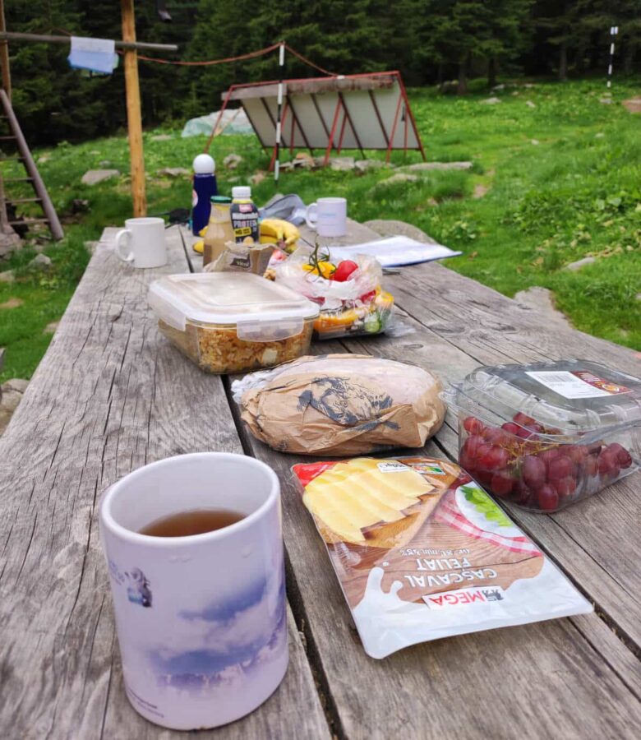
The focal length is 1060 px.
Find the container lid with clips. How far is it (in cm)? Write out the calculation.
Position in the image: (226, 300)
Edge pixels: (149, 295), (318, 307)
Apparent span = sqrt((318 - 149)**2 + (307 - 295)**2) = 169 px
Physical span ~ 18.2 cm
Distance = focal length * physical span / apparent span = 1060 * 18.2 / 169 = 114.2 cm
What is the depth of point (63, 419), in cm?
98.9
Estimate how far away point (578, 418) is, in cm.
80.6
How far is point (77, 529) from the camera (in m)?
0.806
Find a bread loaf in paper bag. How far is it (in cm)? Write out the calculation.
Position in the image: (342, 405)
Edge pixels: (237, 400), (444, 405)
Apparent span = sqrt((444 - 237)**2 + (405 - 400)**2) = 207 px
Physical span ~ 18.0 cm
Distance = focal length * physical span / apparent span = 1060 * 18.0 / 207 = 92.2 cm
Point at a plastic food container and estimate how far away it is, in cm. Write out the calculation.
Position in the image: (232, 320)
Edge pixels: (150, 305), (310, 333)
Apparent span = sqrt((310 - 150)**2 + (333 - 305)**2) = 162 px
Physical span ~ 16.9 cm
Distance = focal length * physical span / apparent span = 1060 * 16.9 / 162 = 110.6 cm
